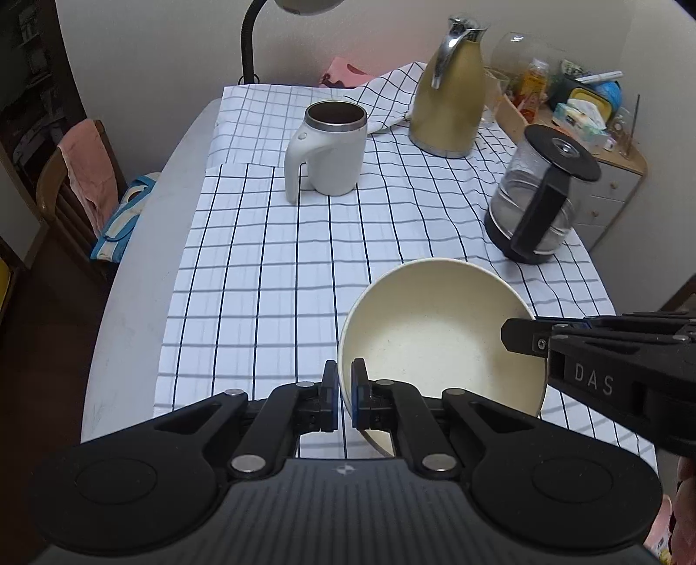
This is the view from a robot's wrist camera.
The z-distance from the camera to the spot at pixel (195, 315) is 36.9 centimeters.
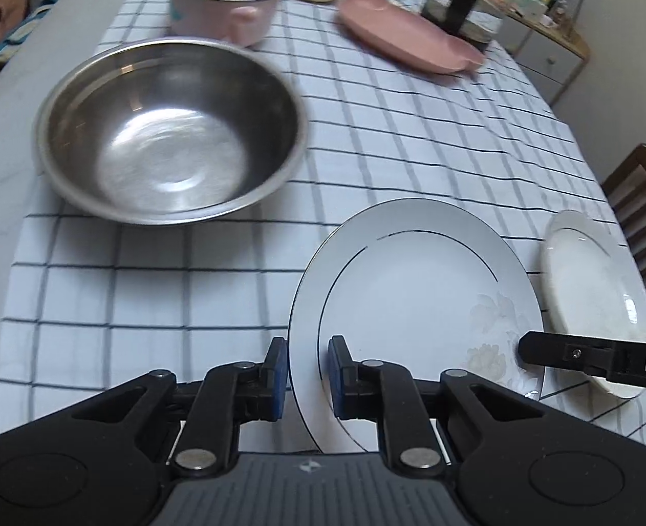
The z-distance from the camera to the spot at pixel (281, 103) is 26.1 centimeters.
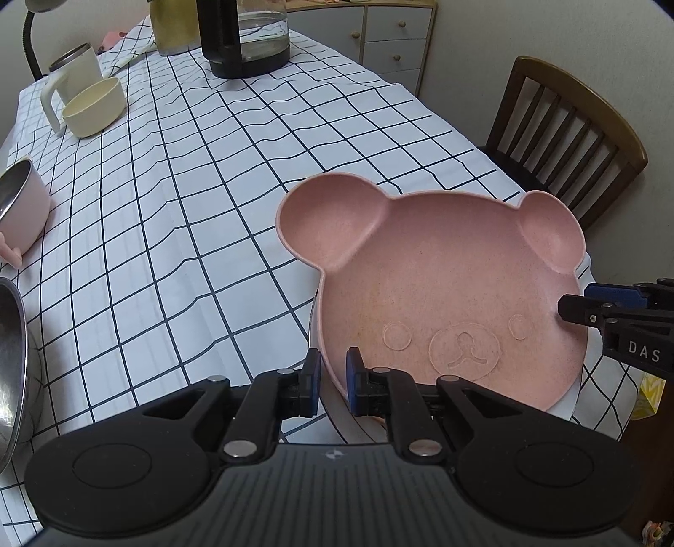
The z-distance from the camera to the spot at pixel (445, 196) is 19.7 centimeters.
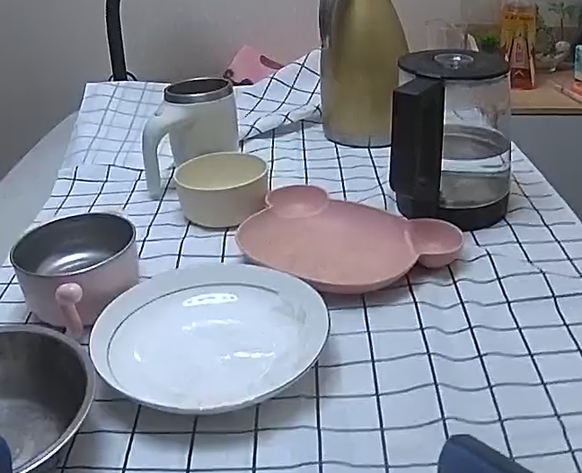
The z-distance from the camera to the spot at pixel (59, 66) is 129.4 centimeters.
